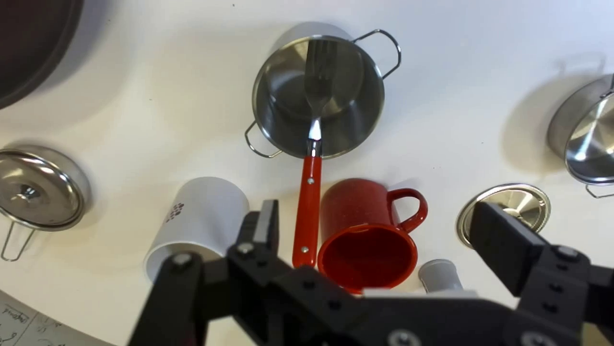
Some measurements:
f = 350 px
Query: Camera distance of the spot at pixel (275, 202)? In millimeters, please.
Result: 152
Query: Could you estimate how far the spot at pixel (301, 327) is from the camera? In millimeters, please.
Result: 95
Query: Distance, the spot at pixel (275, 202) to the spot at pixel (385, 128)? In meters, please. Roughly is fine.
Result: 0.21
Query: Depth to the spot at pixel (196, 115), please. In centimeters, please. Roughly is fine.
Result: 33
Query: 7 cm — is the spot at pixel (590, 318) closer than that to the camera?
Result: no
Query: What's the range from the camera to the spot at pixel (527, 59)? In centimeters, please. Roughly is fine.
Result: 30
